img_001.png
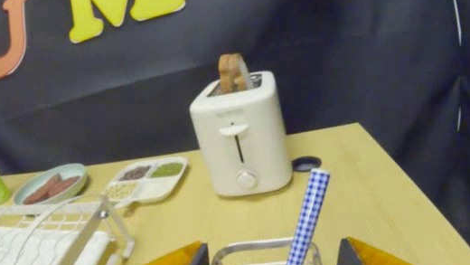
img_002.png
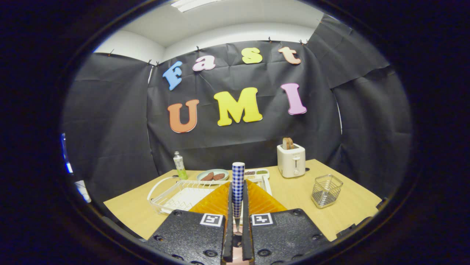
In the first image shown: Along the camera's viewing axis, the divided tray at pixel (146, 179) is 52.8 centimeters out.
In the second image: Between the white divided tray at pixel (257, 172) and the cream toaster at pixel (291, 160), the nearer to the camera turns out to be the cream toaster.
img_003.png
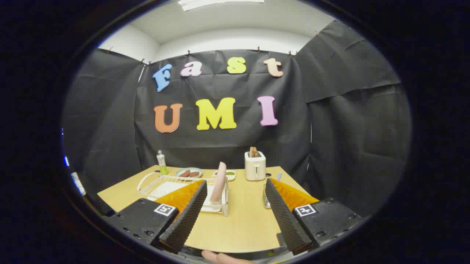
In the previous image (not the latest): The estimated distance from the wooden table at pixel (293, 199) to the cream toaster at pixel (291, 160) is 23.0 centimeters.
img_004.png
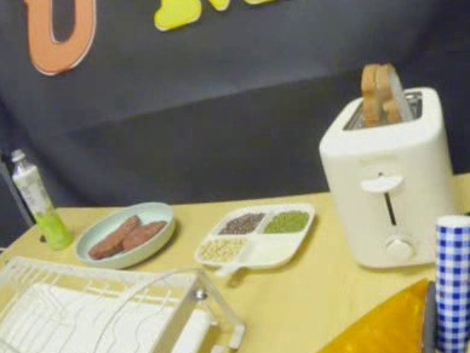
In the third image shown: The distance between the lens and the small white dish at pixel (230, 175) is 73.5 centimeters.
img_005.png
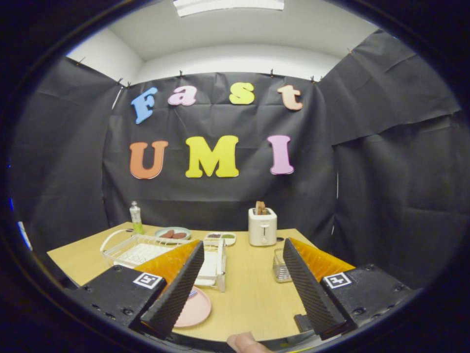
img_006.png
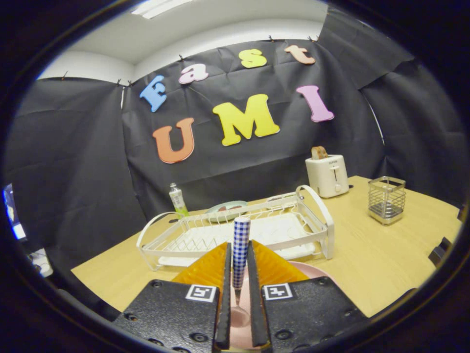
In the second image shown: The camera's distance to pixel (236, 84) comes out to 87.3 centimeters.
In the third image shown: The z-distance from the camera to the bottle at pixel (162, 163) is 69.8 centimeters.
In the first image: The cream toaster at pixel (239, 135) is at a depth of 37.8 centimeters.
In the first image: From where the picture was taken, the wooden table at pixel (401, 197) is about 30.3 centimeters away.
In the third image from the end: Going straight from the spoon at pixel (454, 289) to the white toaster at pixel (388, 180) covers 24.1 centimeters.
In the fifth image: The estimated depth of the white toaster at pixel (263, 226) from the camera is 63.5 centimeters.
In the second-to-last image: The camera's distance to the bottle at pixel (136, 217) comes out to 69.3 centimeters.
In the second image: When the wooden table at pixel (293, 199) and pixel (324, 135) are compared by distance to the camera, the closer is the wooden table at pixel (293, 199).
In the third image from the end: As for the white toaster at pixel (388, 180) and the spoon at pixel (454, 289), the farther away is the white toaster.
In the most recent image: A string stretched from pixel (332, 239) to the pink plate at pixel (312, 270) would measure 7.0 centimeters.
